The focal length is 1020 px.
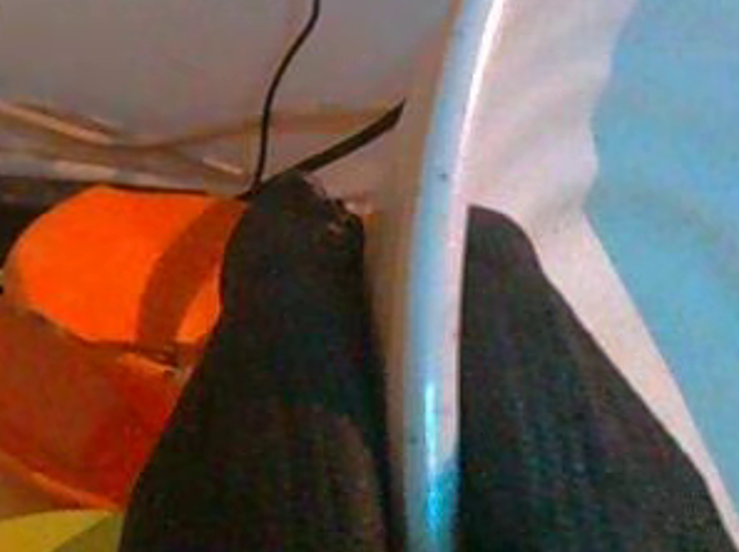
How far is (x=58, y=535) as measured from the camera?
0.28 meters

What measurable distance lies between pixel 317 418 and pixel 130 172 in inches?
19.70

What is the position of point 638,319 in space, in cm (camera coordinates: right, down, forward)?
(3.7, 0.6, 14.6)

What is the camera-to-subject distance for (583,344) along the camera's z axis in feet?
0.23

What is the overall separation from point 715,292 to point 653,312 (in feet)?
0.04

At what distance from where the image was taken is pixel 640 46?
13.4cm

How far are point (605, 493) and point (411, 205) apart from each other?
2.2 centimetres

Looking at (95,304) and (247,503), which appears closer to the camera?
(247,503)

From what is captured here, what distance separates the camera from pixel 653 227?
0.481 ft

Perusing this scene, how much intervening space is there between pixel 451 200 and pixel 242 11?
0.48 m

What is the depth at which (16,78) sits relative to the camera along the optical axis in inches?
20.97

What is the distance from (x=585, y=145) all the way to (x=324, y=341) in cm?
7.8

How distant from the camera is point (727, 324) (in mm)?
154

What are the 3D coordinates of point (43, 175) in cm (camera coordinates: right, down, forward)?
(-18.2, -5.5, 53.9)

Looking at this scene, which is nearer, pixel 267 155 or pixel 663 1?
pixel 663 1

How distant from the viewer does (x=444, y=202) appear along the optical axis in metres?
0.07

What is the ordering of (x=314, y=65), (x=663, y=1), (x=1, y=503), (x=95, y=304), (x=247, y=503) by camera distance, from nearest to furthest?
(x=247, y=503)
(x=663, y=1)
(x=1, y=503)
(x=95, y=304)
(x=314, y=65)

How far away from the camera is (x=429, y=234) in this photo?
68mm

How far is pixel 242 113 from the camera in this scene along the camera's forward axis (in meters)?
0.54

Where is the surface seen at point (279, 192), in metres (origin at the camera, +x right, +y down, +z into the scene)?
(-0.008, -0.007, 0.090)

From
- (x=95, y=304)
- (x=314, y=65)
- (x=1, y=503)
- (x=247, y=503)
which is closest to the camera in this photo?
(x=247, y=503)

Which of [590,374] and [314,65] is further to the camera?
[314,65]
